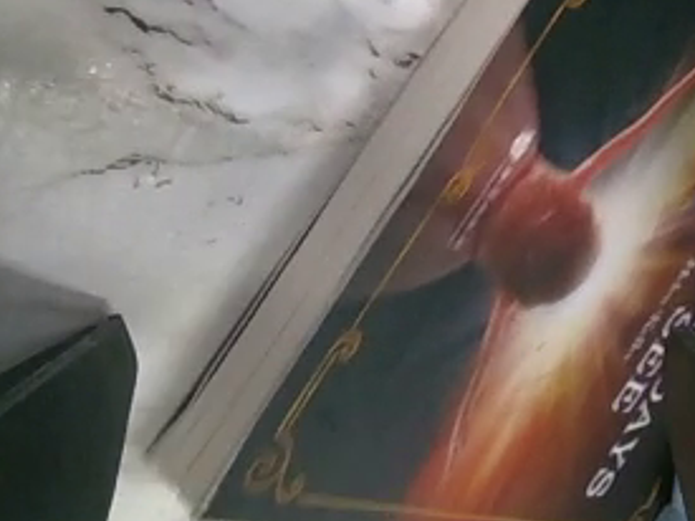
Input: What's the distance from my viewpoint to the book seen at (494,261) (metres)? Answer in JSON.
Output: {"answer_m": 0.193}
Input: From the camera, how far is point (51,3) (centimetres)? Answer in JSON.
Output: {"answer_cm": 11.9}
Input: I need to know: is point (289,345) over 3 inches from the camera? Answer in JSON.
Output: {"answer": true}
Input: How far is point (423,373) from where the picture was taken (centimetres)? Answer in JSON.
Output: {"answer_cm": 19.7}
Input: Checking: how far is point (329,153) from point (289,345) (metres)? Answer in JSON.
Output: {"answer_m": 0.034}
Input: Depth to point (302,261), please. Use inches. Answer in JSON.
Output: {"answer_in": 6.7}
